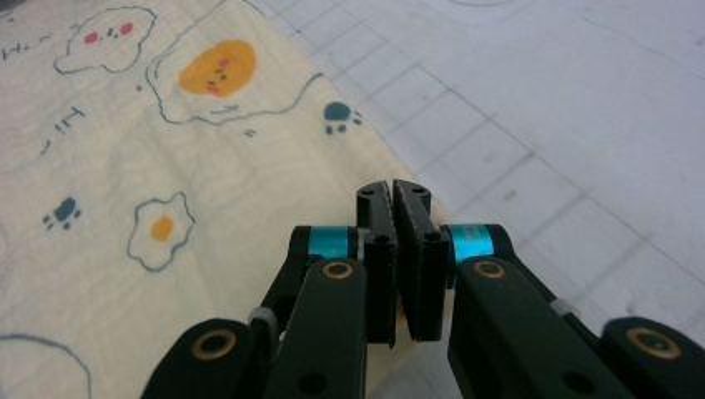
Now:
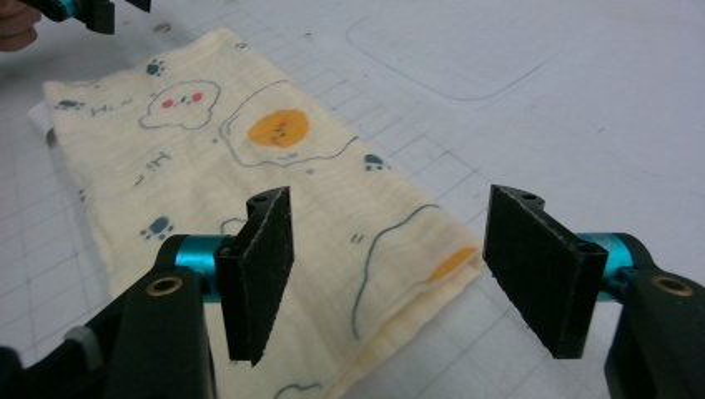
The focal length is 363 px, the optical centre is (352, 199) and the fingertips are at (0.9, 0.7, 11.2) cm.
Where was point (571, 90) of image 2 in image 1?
out of view
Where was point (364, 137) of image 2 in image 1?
[334, 71]
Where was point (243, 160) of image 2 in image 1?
[170, 115]
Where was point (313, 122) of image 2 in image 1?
[261, 57]
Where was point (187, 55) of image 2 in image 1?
out of view
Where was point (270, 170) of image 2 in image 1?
[200, 129]
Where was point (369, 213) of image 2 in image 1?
[326, 202]
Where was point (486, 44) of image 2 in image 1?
out of view
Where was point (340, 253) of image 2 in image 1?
[279, 257]
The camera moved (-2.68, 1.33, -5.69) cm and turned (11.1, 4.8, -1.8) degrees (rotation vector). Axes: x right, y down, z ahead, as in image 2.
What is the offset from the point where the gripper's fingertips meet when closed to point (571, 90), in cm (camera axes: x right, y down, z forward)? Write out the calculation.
Same point in image 1: out of view, so can't triangulate
Depth ≈ 21.9 cm
Right of the camera ≈ 13.4 cm
Down from the camera ≈ -6.6 cm
Offset = (right, down, depth) - fingertips = (13.4, -6.6, 21.9) - (0.9, 0.7, 11.2) = (12.5, -7.3, 10.7) cm
Would closing now pinch that exact spot? no
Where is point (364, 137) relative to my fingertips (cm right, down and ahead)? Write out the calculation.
Same point in image 1: (334, 71)
Lens distortion: small
Without the rotation = (334, 71) rotated by (-11.1, -4.8, 1.8) degrees = (308, 144)
Disparity in x = 308 - 364 = -56 px
Pixels from centre = 308 - 352 = -44 px
Depth = (focal length * move right - pixels from centre * move ahead) / disparity = (363 * (-2.68) - (-44) * (-5.69)) / (-56) = (-972.84 - 250.36) / (-56) = -1223.2 / (-56) = 21.8 cm
Right of the camera = (x - centre x) * depth / focal length = (364 - 352) * 21.8 / 363 = 0.7 cm
Down from the camera = (y - centre y) * depth / focal length = (137 - 199) * 21.8 / 363 = -3.7 cm
Offset = (right, down, depth) - fingertips = (0.7, -3.7, 21.8) - (0.9, 0.7, 11.2) = (-0.2, -4.4, 10.6) cm
Would closing now pinch that exact spot? no
